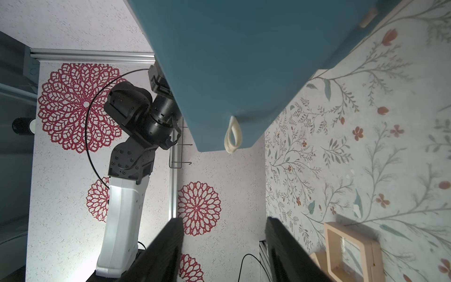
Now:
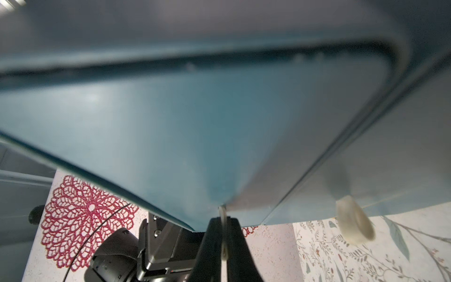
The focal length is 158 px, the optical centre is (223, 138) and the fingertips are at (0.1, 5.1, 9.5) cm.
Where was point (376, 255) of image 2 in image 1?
[313, 110]
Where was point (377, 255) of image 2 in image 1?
[313, 110]
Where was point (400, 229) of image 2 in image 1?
[330, 81]
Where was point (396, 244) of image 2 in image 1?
[326, 94]
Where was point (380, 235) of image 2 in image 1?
[319, 94]
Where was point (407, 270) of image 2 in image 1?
[327, 107]
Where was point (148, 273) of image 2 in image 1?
[159, 87]
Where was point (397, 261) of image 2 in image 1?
[323, 106]
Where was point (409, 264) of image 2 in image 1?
[329, 102]
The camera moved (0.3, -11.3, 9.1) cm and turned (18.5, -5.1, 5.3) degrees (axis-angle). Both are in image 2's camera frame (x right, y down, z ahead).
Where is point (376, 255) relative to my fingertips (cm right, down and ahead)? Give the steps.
Same point in image 1: (313, 110)
Lens distortion: small, but non-square pixels can throw off triangulation
Depth ≈ 20.6 cm
Right of the camera ≈ 20.0 cm
Down from the camera ≈ 14.3 cm
From the fingertips = (right, down, depth) - fingertips = (20.0, 14.3, 20.6) - (0.1, 5.1, 9.5) = (19.9, 9.2, 11.1) cm
Would closing now pinch that exact spot? no
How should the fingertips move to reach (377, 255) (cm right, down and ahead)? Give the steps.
Same point in image 1: (313, 110)
Lens distortion: small, but non-square pixels can throw off triangulation
Depth ≈ 20.5 cm
Right of the camera ≈ 20.0 cm
Down from the camera ≈ 14.3 cm
From the fingertips = (right, down, depth) - fingertips = (20.0, 14.3, 20.5) - (0.1, 5.1, 9.5) = (19.9, 9.2, 11.0) cm
Would closing now pinch that exact spot? no
